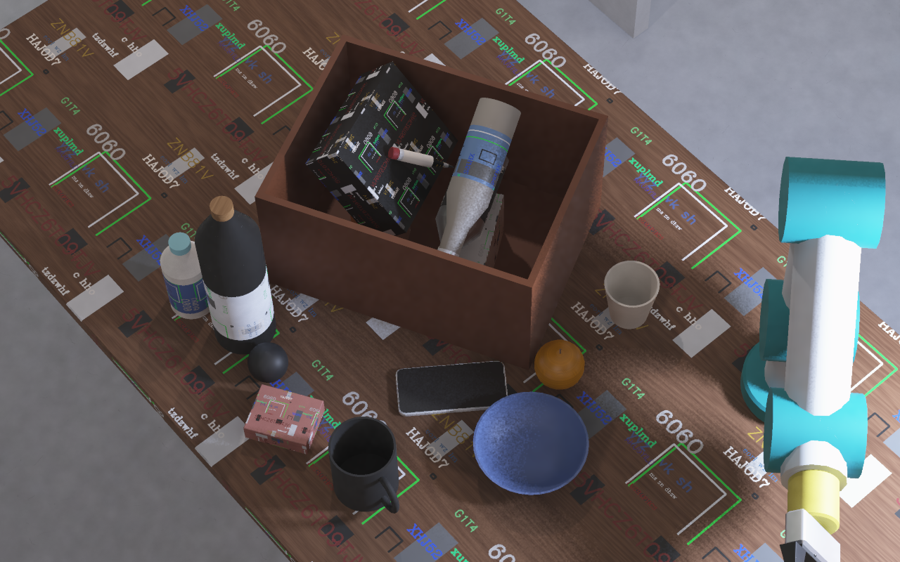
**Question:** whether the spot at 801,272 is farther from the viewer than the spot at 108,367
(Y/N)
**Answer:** N

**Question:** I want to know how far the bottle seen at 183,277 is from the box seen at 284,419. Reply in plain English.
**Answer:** Straight-line distance, the bottle seen at 183,277 to the box seen at 284,419: 0.24 m.

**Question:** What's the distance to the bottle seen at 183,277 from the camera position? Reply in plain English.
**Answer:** From the viewpoint of this photo, the bottle seen at 183,277 is 2.80 m away.

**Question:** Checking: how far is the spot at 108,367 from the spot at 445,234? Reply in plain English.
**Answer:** The spot at 108,367 and the spot at 445,234 are 1.29 m apart.

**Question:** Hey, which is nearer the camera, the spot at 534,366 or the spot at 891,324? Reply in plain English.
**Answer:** Of the spot at 534,366 and the spot at 891,324, the camera is closer to the spot at 534,366.

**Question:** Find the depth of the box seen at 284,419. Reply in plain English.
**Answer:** Along the camera's viewing axis, the box seen at 284,419 is 2.77 m out.

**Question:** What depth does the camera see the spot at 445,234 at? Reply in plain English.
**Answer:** The spot at 445,234 sits 2.74 m from the camera.

